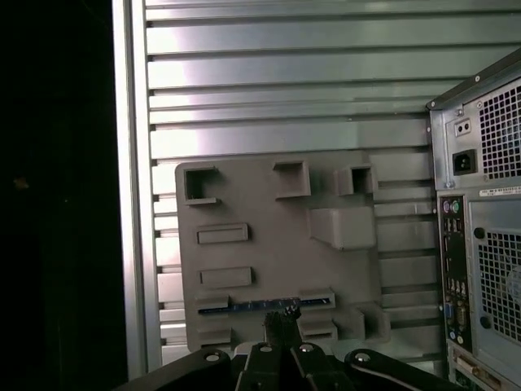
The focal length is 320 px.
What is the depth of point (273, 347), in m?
0.112
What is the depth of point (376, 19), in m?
0.376
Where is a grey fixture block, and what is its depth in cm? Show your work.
Pixel: (346, 228)
Edges: (341, 208), (343, 249)
Size in the image = sqrt((343 - 341)**2 + (249 - 208)**2) = 41 px
Real size ~ 2.8 cm
Depth = focal length * real size / size in the image = 320 * 2.8 / 41 = 21.9 cm
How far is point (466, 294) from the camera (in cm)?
31.6
